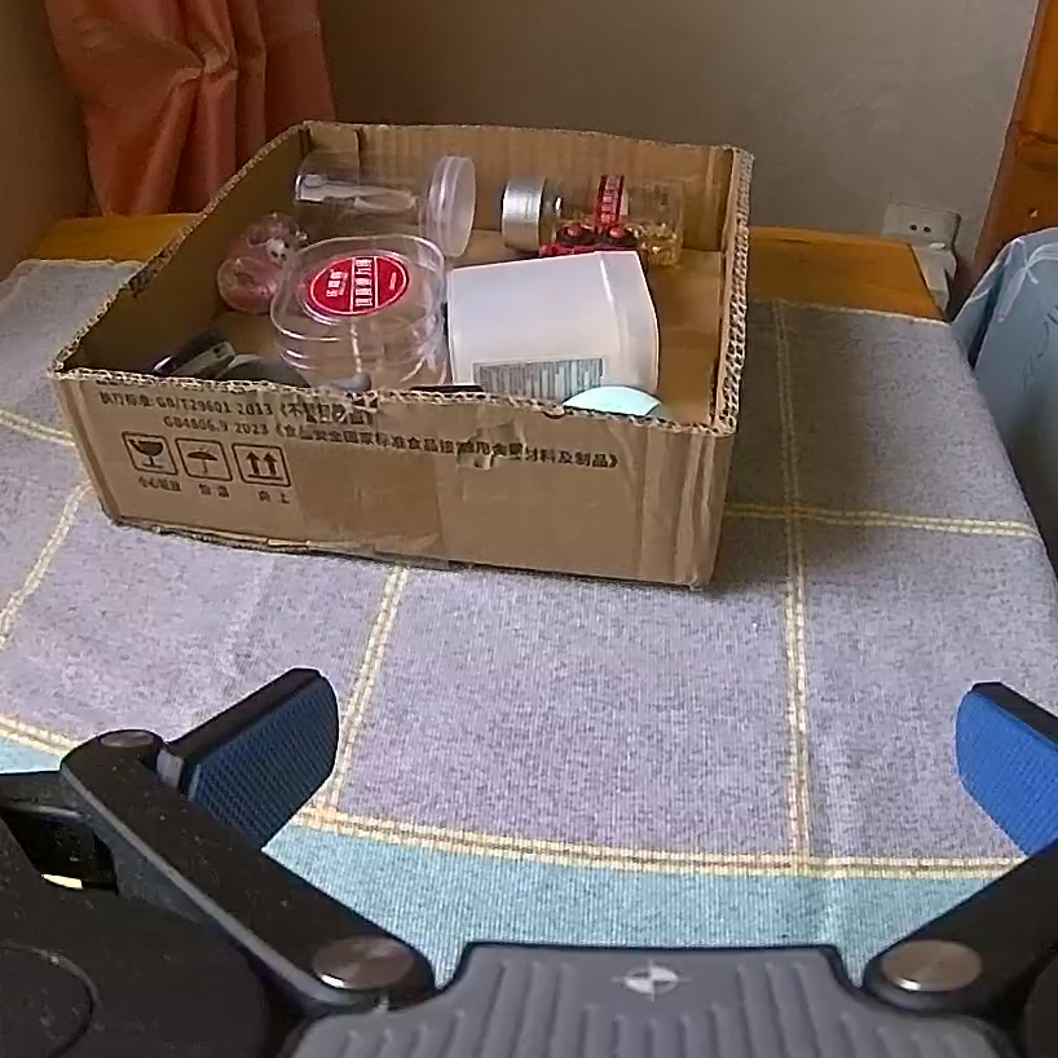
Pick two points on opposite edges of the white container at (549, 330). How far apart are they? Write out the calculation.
True size: about 8.2 cm
Edges: (450, 338), (656, 321)
Apparent size = sqrt((656 - 450)^2 + (338 - 321)^2) = 207 px
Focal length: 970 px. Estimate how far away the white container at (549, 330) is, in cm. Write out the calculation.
Distance from the camera = focal length * true size / apparent size = 970 * 8.2 / 207 = 38.4 cm
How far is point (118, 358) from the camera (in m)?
0.351
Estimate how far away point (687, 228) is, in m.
0.519
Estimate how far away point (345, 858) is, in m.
0.266
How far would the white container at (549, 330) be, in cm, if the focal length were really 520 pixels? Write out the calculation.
Distance from the camera = focal length * true size / apparent size = 520 * 8.2 / 207 = 20.6 cm
